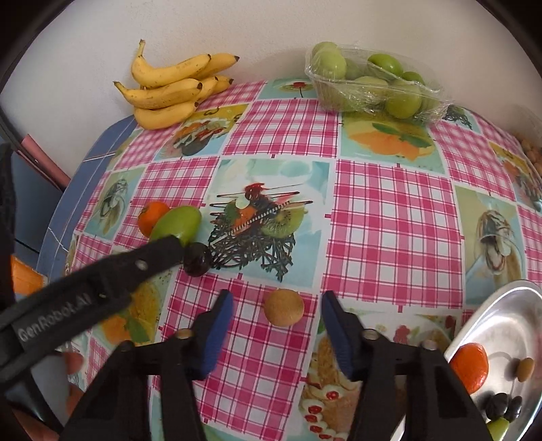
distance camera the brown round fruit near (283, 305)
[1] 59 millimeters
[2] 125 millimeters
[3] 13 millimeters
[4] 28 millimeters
2
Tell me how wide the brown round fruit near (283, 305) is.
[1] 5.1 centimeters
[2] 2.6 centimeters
2
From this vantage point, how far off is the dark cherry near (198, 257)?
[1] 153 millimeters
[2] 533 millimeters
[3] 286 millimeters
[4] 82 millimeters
1
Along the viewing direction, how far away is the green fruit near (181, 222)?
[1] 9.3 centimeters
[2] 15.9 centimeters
2
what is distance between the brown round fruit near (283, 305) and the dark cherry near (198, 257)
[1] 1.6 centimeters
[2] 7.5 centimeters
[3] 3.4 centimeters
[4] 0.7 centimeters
2
